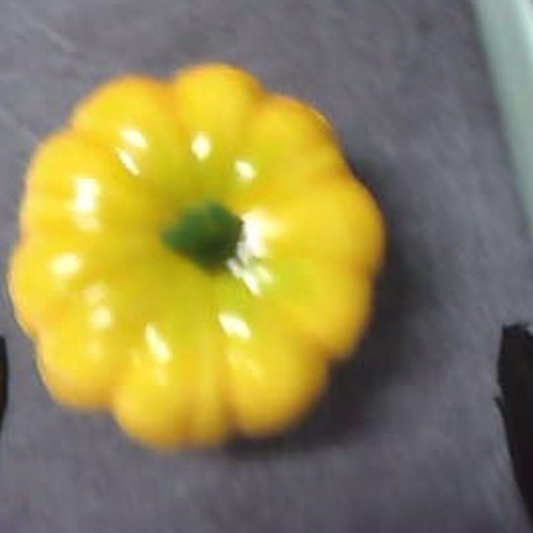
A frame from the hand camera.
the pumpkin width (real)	7.5 centimeters
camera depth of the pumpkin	17.1 centimeters
